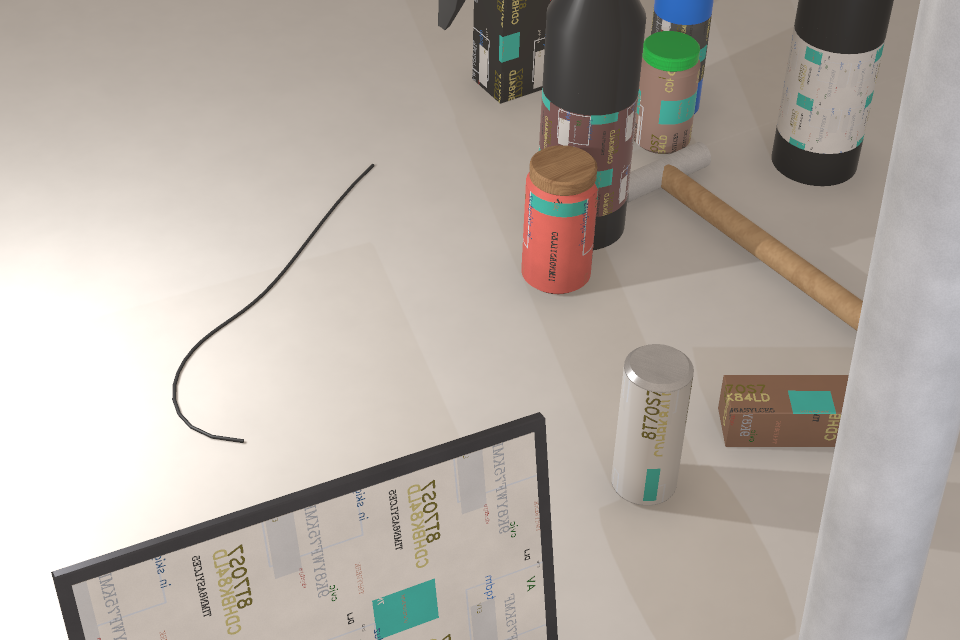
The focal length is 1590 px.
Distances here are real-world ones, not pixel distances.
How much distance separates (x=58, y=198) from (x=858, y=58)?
31.00 inches

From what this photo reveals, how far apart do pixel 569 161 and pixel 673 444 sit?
0.304m

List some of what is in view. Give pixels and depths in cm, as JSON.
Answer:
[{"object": "can", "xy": [651, 423], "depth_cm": 120.9}, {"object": "jar", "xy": [559, 219], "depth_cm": 140.5}]

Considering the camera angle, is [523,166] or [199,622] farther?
[523,166]

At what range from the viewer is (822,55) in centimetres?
151.3

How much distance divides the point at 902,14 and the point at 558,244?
68.2 cm

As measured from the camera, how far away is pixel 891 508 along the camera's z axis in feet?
2.714

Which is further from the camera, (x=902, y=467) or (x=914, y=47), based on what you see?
(x=902, y=467)

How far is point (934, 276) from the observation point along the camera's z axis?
73.4cm

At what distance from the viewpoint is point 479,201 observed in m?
1.575

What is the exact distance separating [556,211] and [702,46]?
0.348 meters

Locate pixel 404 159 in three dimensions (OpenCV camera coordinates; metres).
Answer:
(-0.077, -0.164, 1.626)

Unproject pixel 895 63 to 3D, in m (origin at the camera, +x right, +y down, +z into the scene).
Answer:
(0.468, -0.289, 1.787)

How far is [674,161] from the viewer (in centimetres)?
159.0

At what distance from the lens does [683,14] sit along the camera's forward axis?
160.9 cm

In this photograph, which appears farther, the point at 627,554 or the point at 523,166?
the point at 523,166

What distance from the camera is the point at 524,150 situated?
5.390 ft

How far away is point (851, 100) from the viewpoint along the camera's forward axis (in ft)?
5.058
